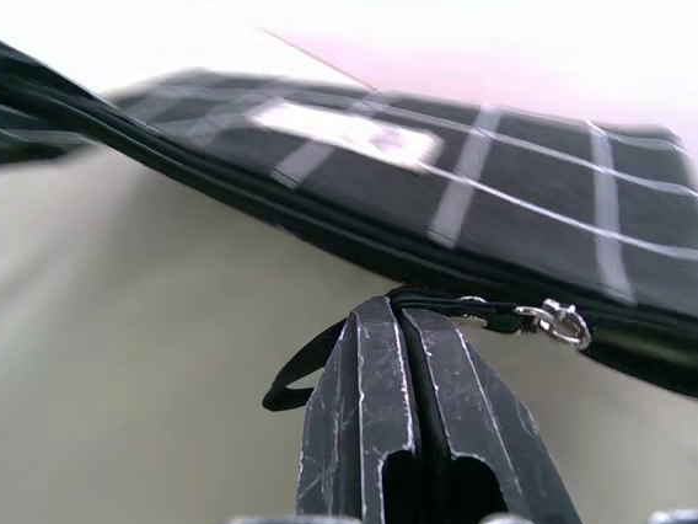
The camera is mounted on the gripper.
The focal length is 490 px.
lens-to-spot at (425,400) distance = 6.4 cm
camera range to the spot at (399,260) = 11.7 cm
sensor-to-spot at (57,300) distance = 18.9 cm
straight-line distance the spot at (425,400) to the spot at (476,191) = 8.1 cm
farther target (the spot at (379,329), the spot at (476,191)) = The spot at (476,191)
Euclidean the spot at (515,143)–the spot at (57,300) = 17.9 cm
